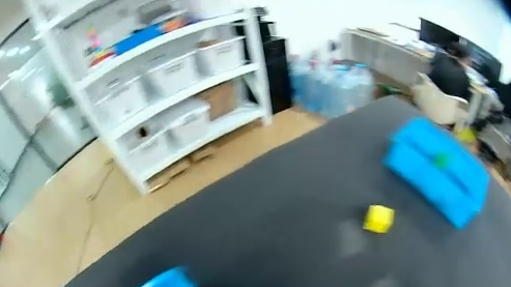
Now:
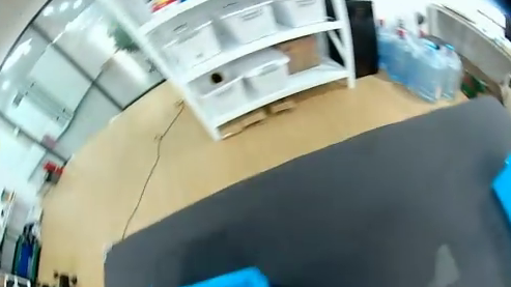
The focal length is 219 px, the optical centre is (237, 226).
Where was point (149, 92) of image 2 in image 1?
[81, 152]
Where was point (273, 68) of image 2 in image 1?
[194, 117]
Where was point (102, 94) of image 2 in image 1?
[37, 154]
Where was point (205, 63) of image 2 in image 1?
[133, 118]
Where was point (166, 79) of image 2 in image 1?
[97, 137]
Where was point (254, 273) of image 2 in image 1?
[180, 273]
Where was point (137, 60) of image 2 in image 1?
[71, 117]
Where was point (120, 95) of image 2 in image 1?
[54, 155]
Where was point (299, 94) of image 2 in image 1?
[219, 140]
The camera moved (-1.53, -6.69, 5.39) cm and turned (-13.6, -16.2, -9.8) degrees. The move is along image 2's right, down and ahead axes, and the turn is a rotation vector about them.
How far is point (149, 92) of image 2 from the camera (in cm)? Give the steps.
Same point in image 1: (81, 152)
Lens distortion: too large to triangulate
Estimated depth ≈ 235.9 cm
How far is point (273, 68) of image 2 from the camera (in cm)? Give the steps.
Same point in image 1: (194, 117)
Lens distortion: too large to triangulate
Estimated depth ≈ 105.6 cm
